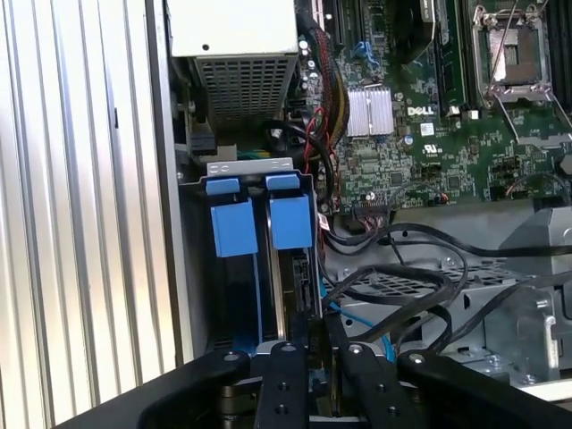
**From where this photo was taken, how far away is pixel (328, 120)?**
262 millimeters

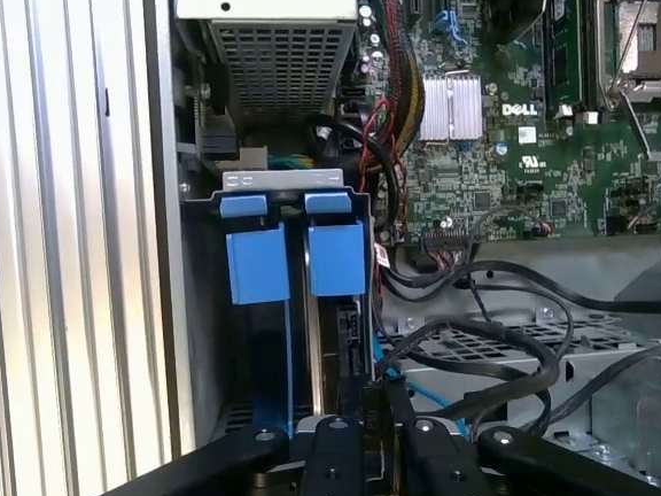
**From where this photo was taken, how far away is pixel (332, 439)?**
102 millimeters

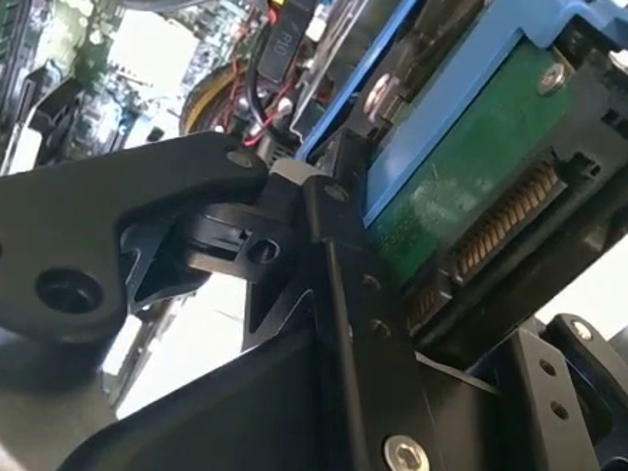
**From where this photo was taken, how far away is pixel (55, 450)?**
66 millimeters

